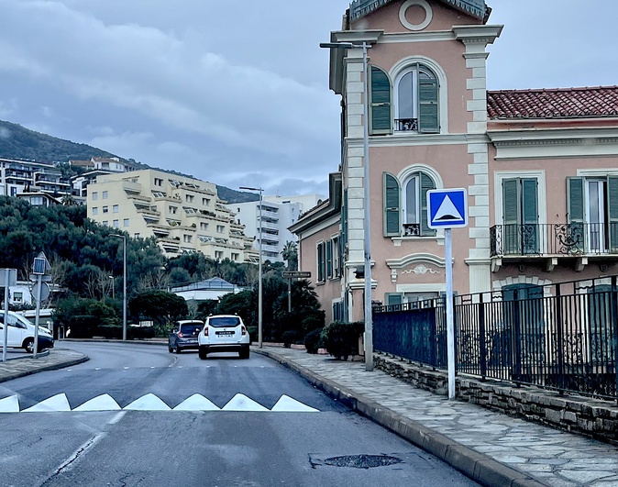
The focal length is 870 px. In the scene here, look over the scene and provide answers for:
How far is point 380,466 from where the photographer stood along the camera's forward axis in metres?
8.78

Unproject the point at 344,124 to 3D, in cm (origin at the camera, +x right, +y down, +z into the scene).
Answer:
(133, -450, 3281)

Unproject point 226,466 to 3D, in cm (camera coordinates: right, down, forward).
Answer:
(-83, 222, 866)

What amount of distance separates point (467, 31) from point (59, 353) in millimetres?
20867

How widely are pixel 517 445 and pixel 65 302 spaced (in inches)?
2837

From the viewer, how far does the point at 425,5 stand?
30000 millimetres

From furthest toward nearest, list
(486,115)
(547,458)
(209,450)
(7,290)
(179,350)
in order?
1. (179,350)
2. (486,115)
3. (7,290)
4. (209,450)
5. (547,458)

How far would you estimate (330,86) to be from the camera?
34.9m

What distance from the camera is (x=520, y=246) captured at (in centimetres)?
2875

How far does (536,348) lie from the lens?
441 inches

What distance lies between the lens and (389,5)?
97.6 ft

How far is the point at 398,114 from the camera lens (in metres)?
29.6

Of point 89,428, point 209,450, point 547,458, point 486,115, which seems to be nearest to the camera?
point 547,458

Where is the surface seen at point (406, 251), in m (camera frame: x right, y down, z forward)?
(3.28, 0.28, 29.22)

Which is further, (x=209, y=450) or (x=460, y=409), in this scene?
(x=460, y=409)

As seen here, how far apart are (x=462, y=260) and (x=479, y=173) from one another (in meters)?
3.00

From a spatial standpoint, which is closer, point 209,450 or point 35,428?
point 209,450

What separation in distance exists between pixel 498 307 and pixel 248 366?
16630 mm

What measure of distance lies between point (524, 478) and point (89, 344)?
55287 mm

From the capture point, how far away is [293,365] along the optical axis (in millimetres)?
26359

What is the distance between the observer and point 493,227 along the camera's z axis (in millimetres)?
28766

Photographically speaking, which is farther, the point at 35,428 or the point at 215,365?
the point at 215,365

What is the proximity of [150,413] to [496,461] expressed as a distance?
23.2 ft
